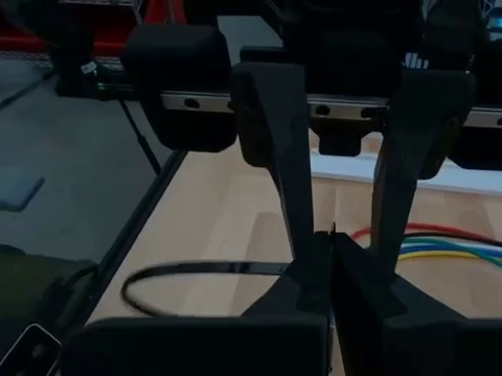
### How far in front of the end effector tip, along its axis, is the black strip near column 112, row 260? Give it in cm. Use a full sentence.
The approach-axis offset between the TCP and the black strip near column 112, row 260 is 19.0 centimetres.

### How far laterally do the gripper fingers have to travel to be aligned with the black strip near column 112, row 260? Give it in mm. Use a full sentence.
For the fingers to line up with the black strip near column 112, row 260, the hand should shift 193 millimetres to the left.

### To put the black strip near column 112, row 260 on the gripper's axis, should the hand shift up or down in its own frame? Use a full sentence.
For pointing at the black strip near column 112, row 260, the required vertical shift in gripper coordinates is down.

